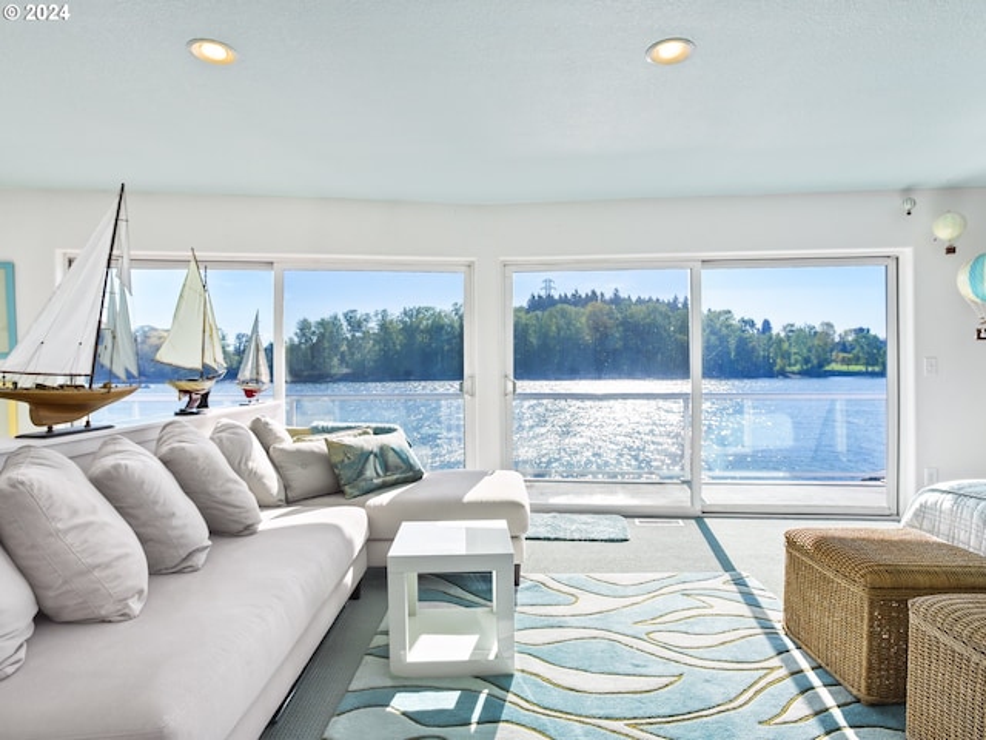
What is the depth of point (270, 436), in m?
3.371
